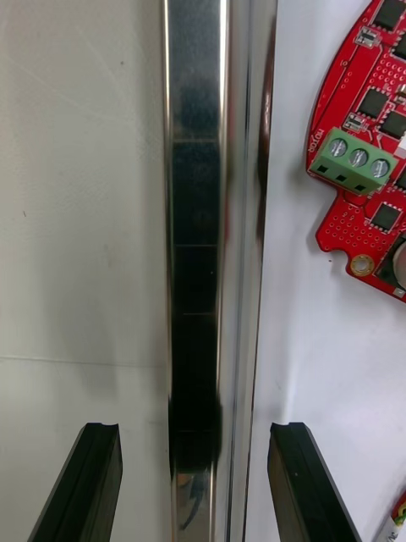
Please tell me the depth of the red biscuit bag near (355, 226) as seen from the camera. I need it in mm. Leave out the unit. Not in frame.
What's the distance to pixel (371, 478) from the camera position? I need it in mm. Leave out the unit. 117
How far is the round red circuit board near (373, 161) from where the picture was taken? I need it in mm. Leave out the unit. 72
